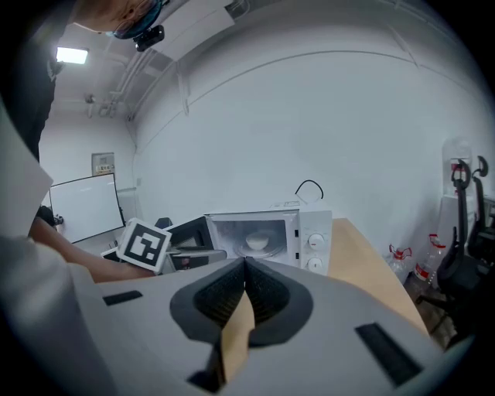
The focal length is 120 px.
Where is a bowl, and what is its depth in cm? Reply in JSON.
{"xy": [258, 242], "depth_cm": 44.7}
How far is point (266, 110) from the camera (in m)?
0.753
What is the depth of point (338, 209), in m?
0.697
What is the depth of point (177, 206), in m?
1.330
